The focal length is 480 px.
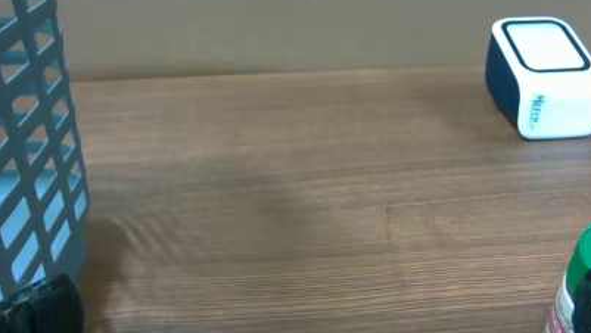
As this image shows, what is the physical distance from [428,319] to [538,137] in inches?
9.87

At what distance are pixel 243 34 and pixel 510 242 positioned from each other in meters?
0.400

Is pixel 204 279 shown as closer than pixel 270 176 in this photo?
Yes

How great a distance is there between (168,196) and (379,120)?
0.228 meters

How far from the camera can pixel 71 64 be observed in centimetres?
61.8

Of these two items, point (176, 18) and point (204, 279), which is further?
point (176, 18)

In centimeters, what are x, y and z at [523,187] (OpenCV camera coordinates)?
(19.5, 1.8, 39.6)

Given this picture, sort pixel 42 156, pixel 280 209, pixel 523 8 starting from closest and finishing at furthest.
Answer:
pixel 42 156, pixel 280 209, pixel 523 8

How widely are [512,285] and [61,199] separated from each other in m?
0.297

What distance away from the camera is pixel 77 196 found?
32.8 centimetres

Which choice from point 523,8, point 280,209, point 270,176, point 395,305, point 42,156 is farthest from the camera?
point 523,8

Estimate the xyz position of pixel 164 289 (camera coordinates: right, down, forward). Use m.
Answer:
(-0.086, 0.081, 0.329)

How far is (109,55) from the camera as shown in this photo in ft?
2.006

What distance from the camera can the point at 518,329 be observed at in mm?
287

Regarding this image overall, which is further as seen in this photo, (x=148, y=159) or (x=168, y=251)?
(x=148, y=159)

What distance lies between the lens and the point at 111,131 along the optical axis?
1.658 feet

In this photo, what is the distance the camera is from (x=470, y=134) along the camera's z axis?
18.45 inches

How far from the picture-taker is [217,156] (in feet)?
1.501

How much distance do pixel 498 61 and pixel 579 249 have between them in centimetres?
30.5

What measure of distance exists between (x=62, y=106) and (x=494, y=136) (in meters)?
0.387

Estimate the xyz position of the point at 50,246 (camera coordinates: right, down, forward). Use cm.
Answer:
(-14.7, 4.8, 30.3)

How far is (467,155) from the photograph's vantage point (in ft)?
1.442

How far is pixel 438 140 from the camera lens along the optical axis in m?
0.464
